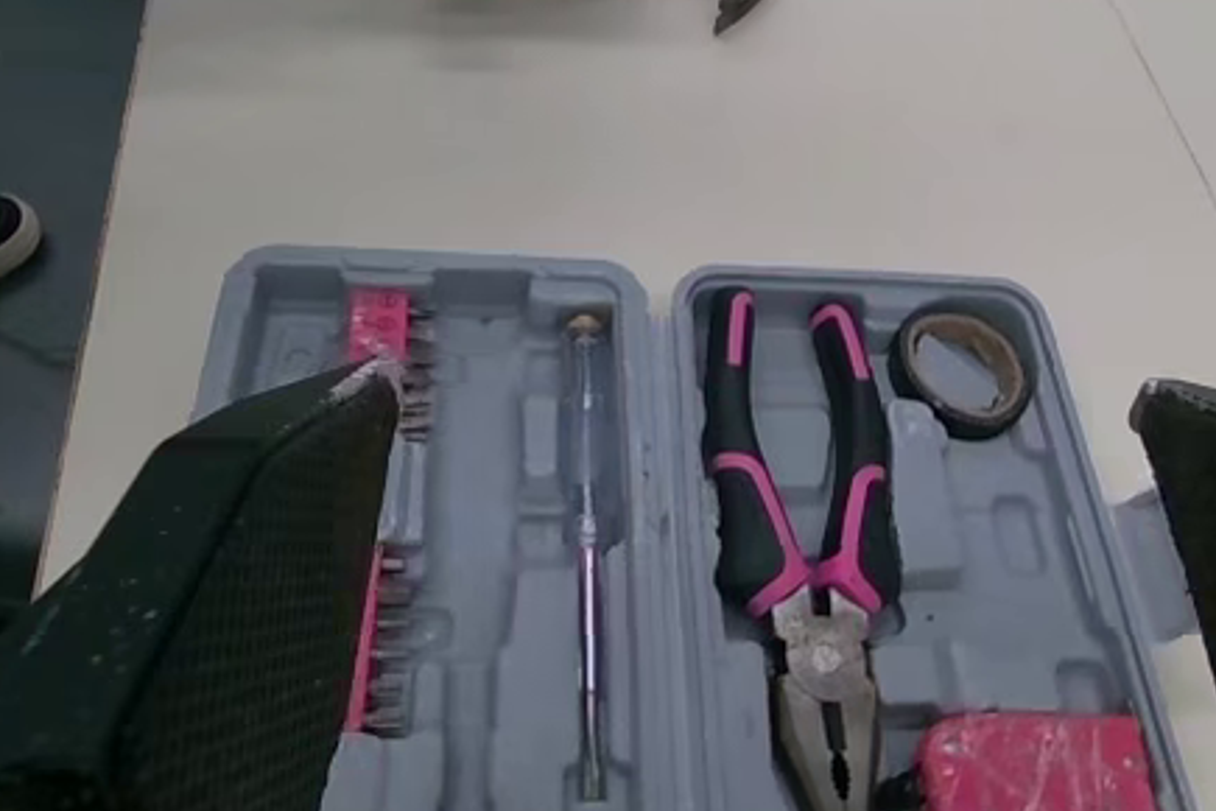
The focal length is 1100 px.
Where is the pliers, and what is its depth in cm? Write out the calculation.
Pixel: (817, 608)
Opposite edges: (715, 580), (899, 561)
Size in the image = √((899 − 715)² + (580 − 561)²) = 185 px
True size ≈ 4.9 cm
Distance = focal length × true size / size in the image = 1100 × 4.9 / 185 = 29.1 cm
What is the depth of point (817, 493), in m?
0.30
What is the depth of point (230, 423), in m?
0.08
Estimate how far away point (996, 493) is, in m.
0.31
